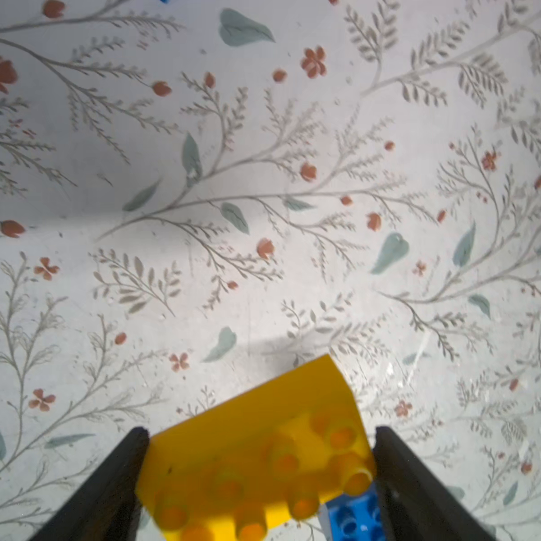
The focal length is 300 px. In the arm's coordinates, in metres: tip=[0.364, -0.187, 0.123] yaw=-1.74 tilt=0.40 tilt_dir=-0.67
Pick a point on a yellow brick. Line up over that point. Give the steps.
Yellow brick: at (248, 435)
Spot straight below the gripper: (257, 441)
Gap right in the image ≈ -0.005 m
Gap up in the image ≈ 0.010 m
Image right, in the arm's axes = (cos(yaw), sin(yaw)) = (cos(-1.74), sin(-1.74)) = (-0.168, -0.986)
Image up, in the arm's axes = (-sin(yaw), cos(yaw)) = (0.986, -0.168)
Move = gap right × image right + gap up × image up = -0.005 × (-0.168, -0.986) + 0.010 × (0.986, -0.168) = (0.011, 0.003) m
Target = tip + move = (0.364, -0.187) + (0.011, 0.003) = (0.375, -0.184) m
Length of the move = √(0.011² + 0.003²) = 0.011 m
Lined up already (within 0.02 m)? 0.011 < 0.02, so yes
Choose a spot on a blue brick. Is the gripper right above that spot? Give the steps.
Blue brick: at (352, 517)
Spot straight below the gripper: (257, 441)
Gap right in the image ≈ 0.051 m
Gap up in the image ≈ -0.061 m
Image right, in the arm's axes = (cos(yaw), sin(yaw)) = (cos(-1.74), sin(-1.74)) = (-0.168, -0.986)
Image up, in the arm's axes = (-sin(yaw), cos(yaw)) = (0.986, -0.168)
Move = gap right × image right + gap up × image up = 0.051 × (-0.168, -0.986) + (-0.061) × (0.986, -0.168) = (-0.069, -0.040) m
Target = tip + move = (0.364, -0.187) + (-0.069, -0.040) = (0.295, -0.227) m
Length of the move = √((-0.069)² + (-0.040)²) = 0.080 m
Lined up (within 0.02 m)? 0.080 ≥ 0.02, so no
